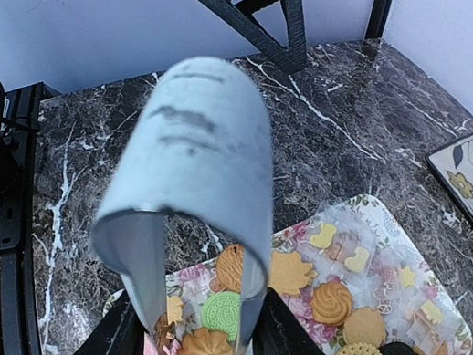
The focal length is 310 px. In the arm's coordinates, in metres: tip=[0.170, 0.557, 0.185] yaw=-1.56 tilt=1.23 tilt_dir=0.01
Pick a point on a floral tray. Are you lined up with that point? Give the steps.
Floral tray: at (193, 284)
Spot straight below the gripper: (199, 302)
Gap right in the picture ≈ -0.006 m
Gap up in the picture ≈ 0.064 m
Picture right, in the arm's axes = (cos(yaw), sin(yaw)) = (cos(-1.56), sin(-1.56)) = (0.011, -1.000)
Picture up, in the arm's axes = (-sin(yaw), cos(yaw)) = (1.000, 0.011)
Move = gap right × picture right + gap up × picture up = -0.006 × (0.011, -1.000) + 0.064 × (1.000, 0.011) = (0.064, 0.007) m
Target = tip + move = (0.170, 0.557) + (0.064, 0.007) = (0.234, 0.564) m
Length of the move = √(0.064² + 0.007²) = 0.064 m
Lined up (within 0.02 m)? 0.064 ≥ 0.02, so no
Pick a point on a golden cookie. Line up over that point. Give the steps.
Golden cookie: at (365, 325)
Spot straight below the gripper: (199, 302)
Gap right in the picture ≈ 0.136 m
Gap up in the picture ≈ 0.009 m (as if seen from straight overhead; perspective puts the point's pixel below the landing spot)
Picture right, in the arm's axes = (cos(yaw), sin(yaw)) = (cos(-1.56), sin(-1.56)) = (0.011, -1.000)
Picture up, in the arm's axes = (-sin(yaw), cos(yaw)) = (1.000, 0.011)
Move = gap right × picture right + gap up × picture up = 0.136 × (0.011, -1.000) + 0.009 × (1.000, 0.011) = (0.010, -0.136) m
Target = tip + move = (0.170, 0.557) + (0.010, -0.136) = (0.180, 0.421) m
Length of the move = √(0.010² + (-0.136)²) = 0.136 m
Lined up before the move (within 0.02 m)? 0.136 ≥ 0.02, so no
